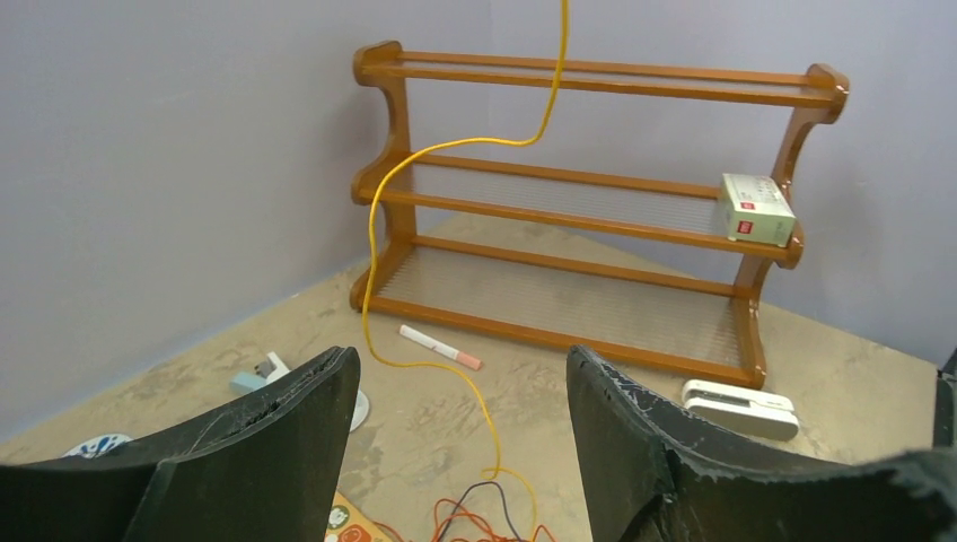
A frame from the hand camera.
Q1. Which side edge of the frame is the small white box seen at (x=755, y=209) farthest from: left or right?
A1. left

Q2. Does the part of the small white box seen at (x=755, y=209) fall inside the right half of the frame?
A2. yes

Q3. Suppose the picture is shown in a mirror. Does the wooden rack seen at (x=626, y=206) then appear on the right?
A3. no

